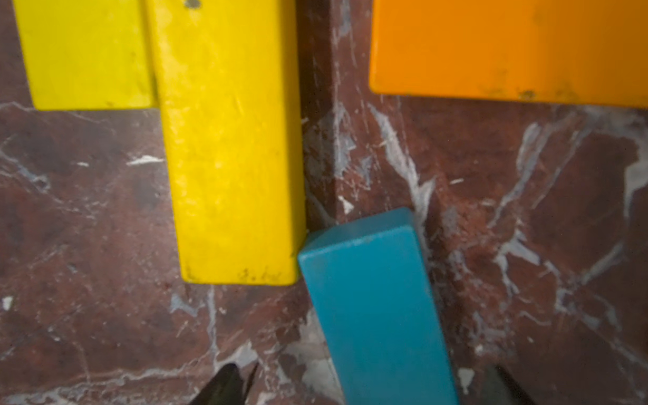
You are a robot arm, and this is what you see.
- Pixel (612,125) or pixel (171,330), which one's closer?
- pixel (612,125)
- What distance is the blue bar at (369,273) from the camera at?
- 86 millimeters
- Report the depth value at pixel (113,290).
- 118 millimeters
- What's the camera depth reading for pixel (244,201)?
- 86 millimeters
